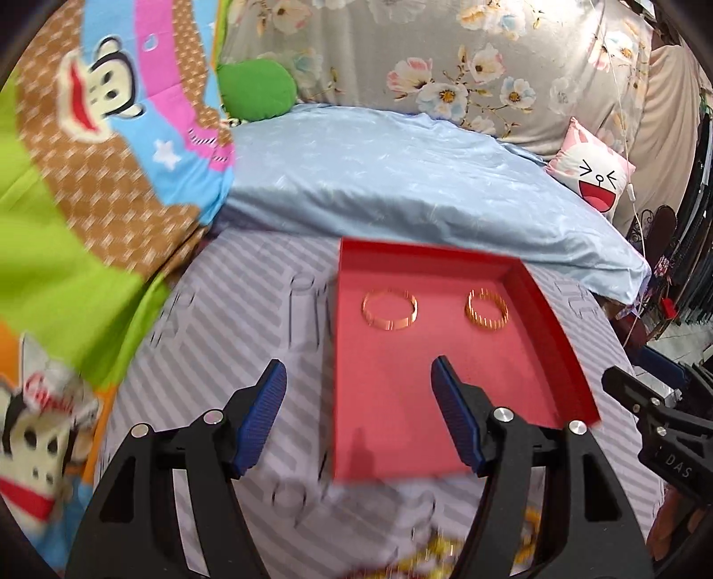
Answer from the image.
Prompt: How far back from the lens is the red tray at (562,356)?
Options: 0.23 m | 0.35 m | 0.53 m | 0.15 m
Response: 0.23 m

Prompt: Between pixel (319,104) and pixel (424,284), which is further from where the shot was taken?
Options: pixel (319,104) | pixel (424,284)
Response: pixel (319,104)

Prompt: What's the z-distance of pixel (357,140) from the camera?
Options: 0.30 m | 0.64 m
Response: 0.64 m

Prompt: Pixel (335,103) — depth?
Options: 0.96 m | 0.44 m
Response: 0.96 m

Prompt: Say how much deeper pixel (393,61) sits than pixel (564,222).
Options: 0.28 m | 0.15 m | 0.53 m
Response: 0.28 m

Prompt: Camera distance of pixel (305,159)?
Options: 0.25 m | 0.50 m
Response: 0.50 m

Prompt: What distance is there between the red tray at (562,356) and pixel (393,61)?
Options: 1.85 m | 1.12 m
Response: 1.12 m

